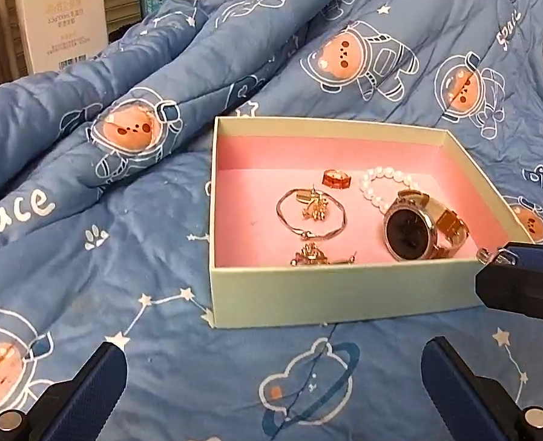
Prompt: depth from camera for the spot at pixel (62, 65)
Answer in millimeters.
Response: Roughly 427 mm.

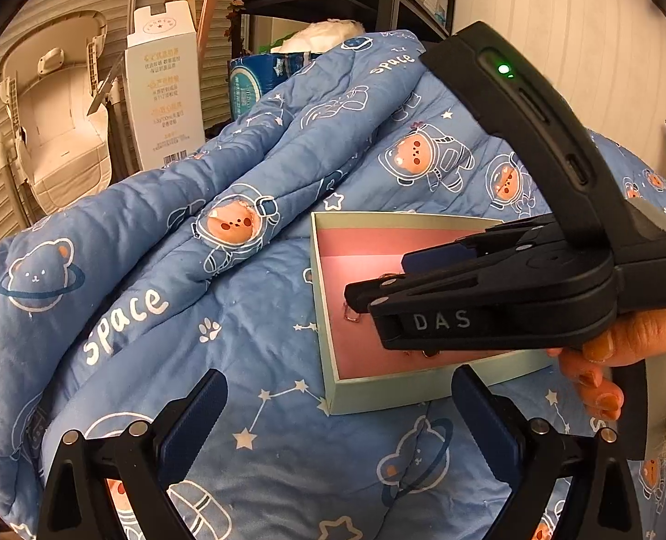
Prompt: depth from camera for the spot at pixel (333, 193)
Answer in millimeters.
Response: Roughly 291 mm.

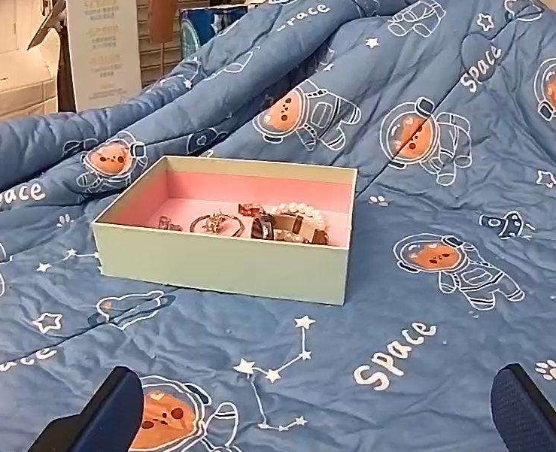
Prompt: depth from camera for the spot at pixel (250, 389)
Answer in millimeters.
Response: Roughly 260 mm.

